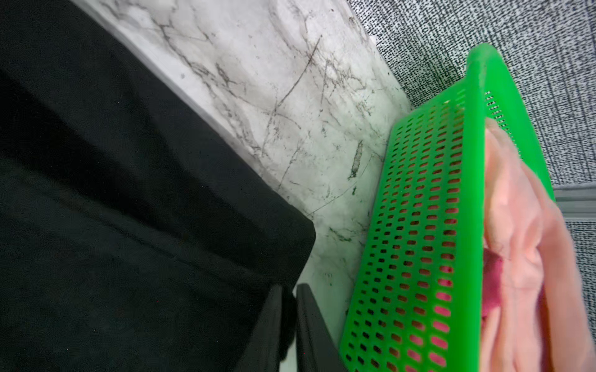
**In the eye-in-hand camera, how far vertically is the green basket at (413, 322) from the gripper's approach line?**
4.0 cm down

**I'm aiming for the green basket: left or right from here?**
right

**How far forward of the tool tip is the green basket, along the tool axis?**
1.5 cm

